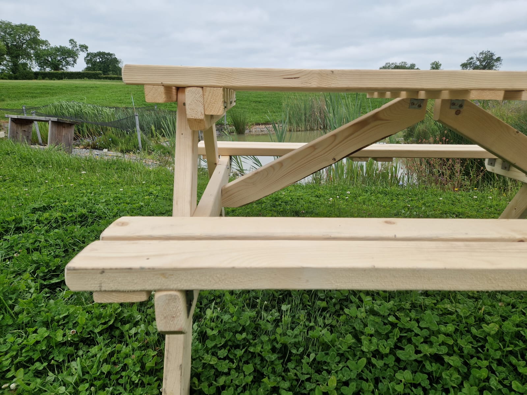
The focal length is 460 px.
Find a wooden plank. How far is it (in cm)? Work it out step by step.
Position in the image: (360, 154)
Endpoints: (197, 147), (495, 156)
Apparent size = sqrt((495 - 197)^2 + (156 - 147)^2) = 298 px
Real size: about 119.9 cm
Depth = focal length * real size / apparent size = 460 * 119.9 / 298 = 185.1 cm
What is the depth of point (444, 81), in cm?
132.2
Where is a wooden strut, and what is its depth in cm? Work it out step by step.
Position in the image: (323, 152)
Endpoints: (222, 203), (426, 102)
Apparent size = sqrt((426 - 222)^2 + (203 - 102)^2) = 228 px
Real size: about 78.8 cm
Depth = focal length * real size / apparent size = 460 * 78.8 / 228 = 159.0 cm
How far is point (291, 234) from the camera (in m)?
1.199
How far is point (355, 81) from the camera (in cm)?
132.5
